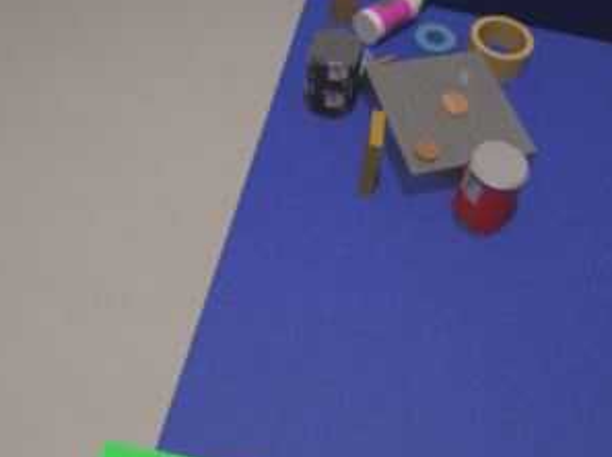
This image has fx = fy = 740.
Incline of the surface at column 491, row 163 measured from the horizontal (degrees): 0 deg
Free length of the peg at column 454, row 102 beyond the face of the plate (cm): 0.6 centimetres
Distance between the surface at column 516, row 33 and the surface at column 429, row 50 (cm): 14.2 centimetres
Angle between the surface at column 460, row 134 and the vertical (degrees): 90 deg
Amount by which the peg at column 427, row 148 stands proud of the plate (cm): 0.9 centimetres
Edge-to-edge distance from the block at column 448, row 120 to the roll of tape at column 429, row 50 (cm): 3.6 centimetres
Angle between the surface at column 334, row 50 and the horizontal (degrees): 1 deg
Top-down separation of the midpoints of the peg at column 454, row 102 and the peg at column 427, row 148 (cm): 9.9 centimetres
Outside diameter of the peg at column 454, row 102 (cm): 3.9 centimetres
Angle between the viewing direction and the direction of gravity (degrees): 33 deg
